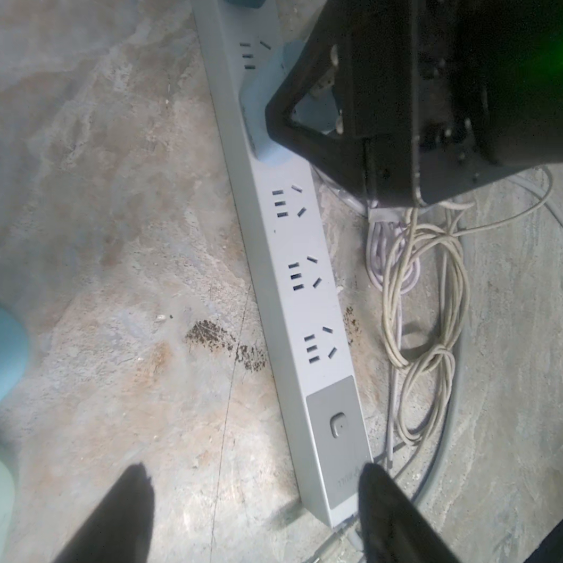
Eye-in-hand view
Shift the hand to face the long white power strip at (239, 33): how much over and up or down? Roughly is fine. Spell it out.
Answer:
Left: one centimetre / up: eleven centimetres
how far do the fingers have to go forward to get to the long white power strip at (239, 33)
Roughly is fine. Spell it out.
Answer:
Nineteen centimetres
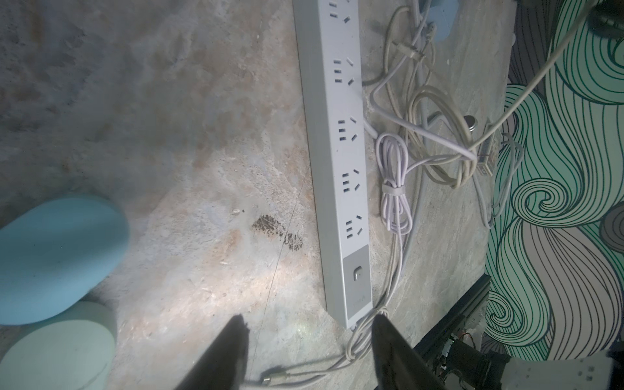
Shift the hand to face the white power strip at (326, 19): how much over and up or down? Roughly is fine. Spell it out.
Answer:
Right: one centimetre / up: thirteen centimetres
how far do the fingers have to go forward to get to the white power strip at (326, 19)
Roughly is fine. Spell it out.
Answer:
Fourteen centimetres
